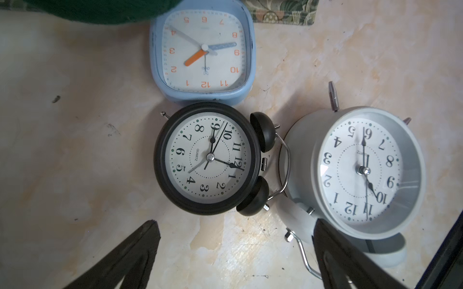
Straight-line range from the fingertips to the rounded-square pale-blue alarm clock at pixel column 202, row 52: 0.137 m.
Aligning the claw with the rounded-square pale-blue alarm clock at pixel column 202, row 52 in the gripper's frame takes 0.028 m to the left and 0.087 m up.
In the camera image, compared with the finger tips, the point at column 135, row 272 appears lower.
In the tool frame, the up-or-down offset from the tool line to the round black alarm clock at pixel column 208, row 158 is 0.016 m up.
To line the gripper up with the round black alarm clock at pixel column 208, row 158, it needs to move 0.020 m to the left.
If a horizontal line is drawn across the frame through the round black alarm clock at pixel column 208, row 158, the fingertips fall below it.
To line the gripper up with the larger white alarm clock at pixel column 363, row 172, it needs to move 0.113 m to the right.
